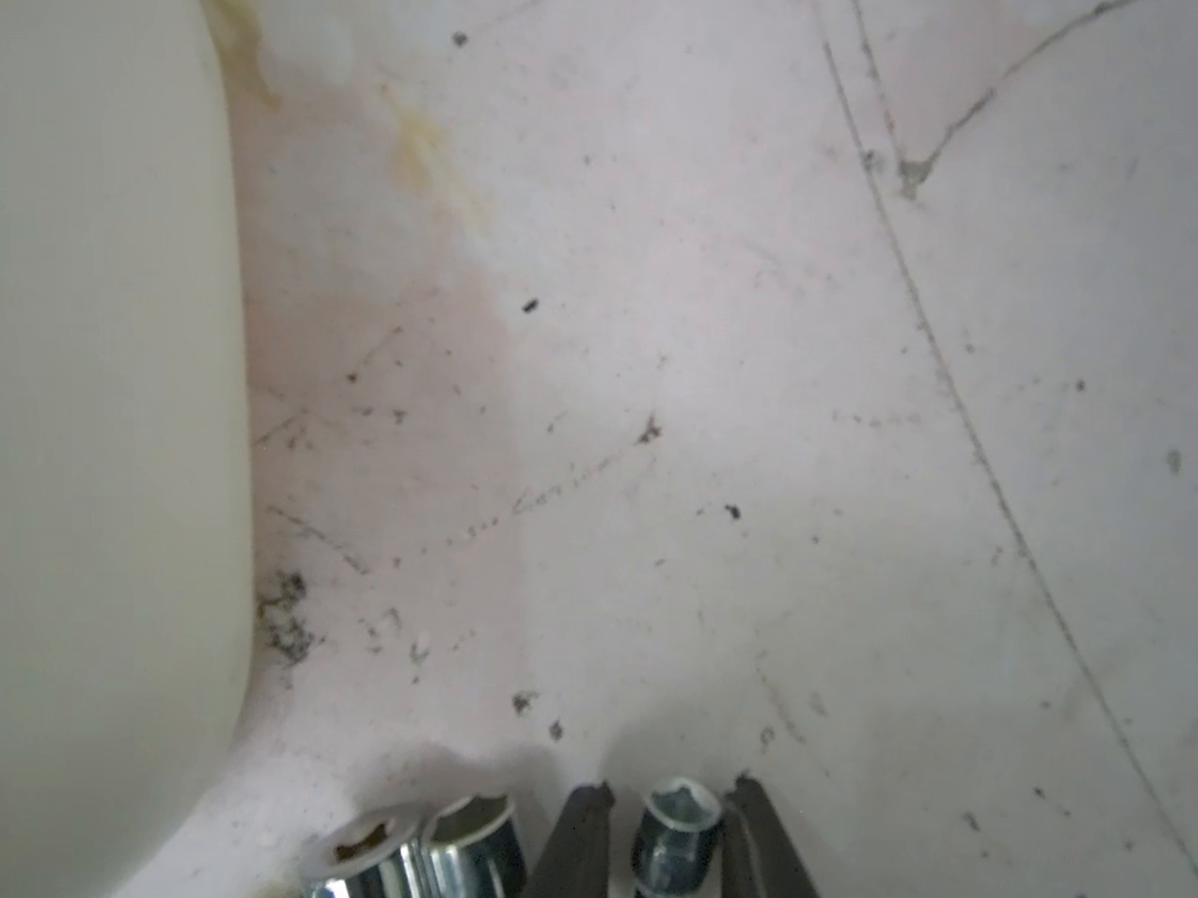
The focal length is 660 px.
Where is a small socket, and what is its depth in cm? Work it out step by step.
Pixel: (676, 872)
Edges: (631, 853), (705, 875)
Span in the image = sqrt((705 - 631)^2 + (875 - 853)^2) = 77 px
Real span ≈ 1.1 cm
Depth = focal length * real span / span in the image = 660 * 1.1 / 77 = 9.4 cm
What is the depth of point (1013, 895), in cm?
9.6
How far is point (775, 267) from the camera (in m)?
0.10
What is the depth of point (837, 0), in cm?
9.6
